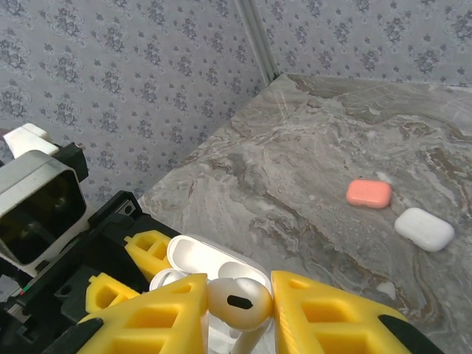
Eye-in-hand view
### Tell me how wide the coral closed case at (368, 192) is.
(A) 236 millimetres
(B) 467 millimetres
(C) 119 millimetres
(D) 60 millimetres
D

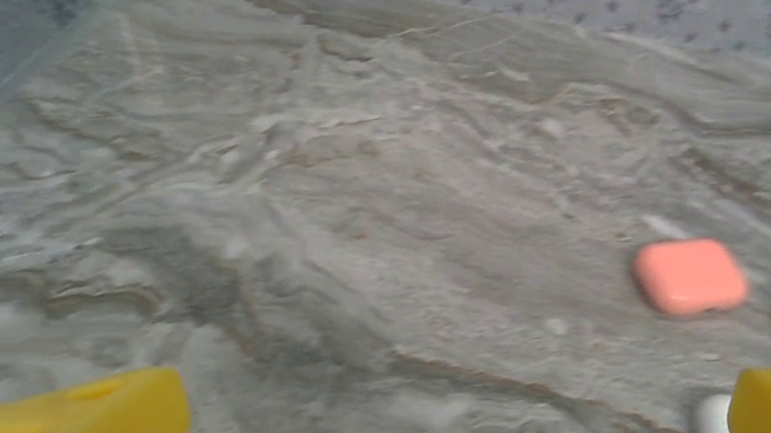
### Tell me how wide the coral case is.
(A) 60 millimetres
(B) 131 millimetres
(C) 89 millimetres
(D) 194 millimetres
A

